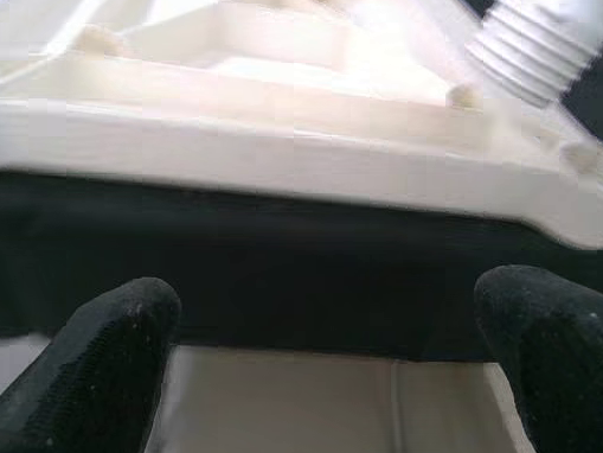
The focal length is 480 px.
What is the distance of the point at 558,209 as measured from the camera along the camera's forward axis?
0.832 ft

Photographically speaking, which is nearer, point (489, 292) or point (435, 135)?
point (489, 292)

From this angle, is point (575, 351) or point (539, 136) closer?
point (575, 351)

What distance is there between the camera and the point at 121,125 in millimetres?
208

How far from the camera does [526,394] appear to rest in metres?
0.08

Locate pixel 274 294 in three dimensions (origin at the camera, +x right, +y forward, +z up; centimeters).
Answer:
(-1.4, 25.4, -3.6)

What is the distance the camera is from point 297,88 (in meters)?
0.26

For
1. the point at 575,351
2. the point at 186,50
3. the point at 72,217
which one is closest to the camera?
the point at 575,351

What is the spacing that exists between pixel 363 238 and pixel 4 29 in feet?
0.70

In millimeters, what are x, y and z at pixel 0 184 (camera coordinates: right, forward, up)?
(-131, 211, 18)

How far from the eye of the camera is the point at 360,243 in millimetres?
239

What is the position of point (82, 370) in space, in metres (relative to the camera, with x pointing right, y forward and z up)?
(-0.030, 0.067, -0.020)

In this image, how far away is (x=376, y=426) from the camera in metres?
0.86

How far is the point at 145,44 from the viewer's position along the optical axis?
28.0 cm

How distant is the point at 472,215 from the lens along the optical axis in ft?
0.85

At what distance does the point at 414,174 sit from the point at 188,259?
0.12 m

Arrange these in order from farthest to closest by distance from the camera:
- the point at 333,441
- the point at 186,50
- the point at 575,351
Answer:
the point at 333,441 > the point at 186,50 > the point at 575,351

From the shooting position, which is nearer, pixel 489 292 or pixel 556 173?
pixel 489 292

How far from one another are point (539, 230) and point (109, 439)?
252 mm

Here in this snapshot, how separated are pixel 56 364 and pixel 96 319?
11 mm

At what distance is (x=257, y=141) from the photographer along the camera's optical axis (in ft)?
0.72

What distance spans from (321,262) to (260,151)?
0.06 metres

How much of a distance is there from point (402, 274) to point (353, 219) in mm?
41
